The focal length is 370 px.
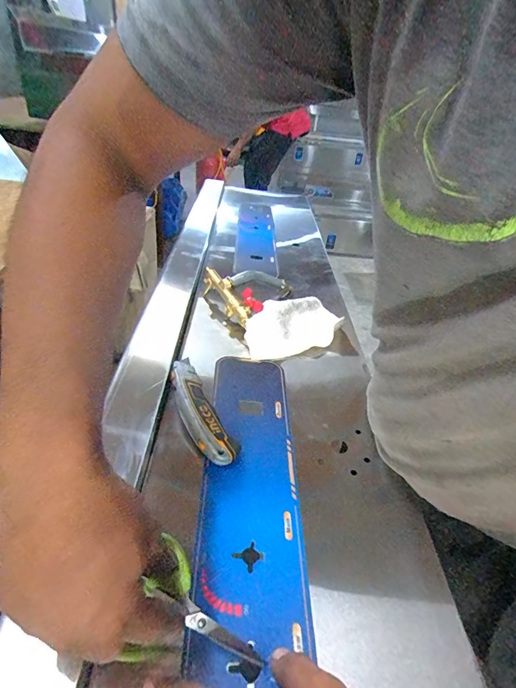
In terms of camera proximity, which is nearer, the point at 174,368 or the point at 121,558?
the point at 121,558

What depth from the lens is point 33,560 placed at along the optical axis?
0.187 metres

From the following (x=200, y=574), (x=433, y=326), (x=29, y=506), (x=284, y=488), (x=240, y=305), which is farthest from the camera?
(x=240, y=305)

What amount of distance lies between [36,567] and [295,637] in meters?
0.205

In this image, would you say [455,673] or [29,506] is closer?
[29,506]

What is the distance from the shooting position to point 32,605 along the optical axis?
0.618 feet

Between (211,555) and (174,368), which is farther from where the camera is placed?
(174,368)

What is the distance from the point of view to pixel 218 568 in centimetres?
31.8

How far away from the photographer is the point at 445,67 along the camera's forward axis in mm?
161

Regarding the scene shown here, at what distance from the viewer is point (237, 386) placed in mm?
497

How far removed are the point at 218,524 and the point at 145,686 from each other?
4.92 inches

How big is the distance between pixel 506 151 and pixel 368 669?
2.230 feet

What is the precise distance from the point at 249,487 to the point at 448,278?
0.913ft

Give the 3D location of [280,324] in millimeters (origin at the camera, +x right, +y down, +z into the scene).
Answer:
(36, -31, 586)

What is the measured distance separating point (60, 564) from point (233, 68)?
0.928 feet

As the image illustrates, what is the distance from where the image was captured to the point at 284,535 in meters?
0.346

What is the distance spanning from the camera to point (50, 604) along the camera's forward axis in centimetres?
18.7

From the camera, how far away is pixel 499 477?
0.792 ft

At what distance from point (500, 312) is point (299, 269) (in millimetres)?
638

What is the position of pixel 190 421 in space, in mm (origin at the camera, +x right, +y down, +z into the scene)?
(-74, 85, 404)

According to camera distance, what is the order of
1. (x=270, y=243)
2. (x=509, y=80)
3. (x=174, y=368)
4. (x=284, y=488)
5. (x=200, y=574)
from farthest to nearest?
(x=270, y=243) → (x=174, y=368) → (x=284, y=488) → (x=200, y=574) → (x=509, y=80)

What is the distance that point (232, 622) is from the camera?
286mm

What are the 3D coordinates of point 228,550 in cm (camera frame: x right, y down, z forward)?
(-2.6, 18.5, 33.1)
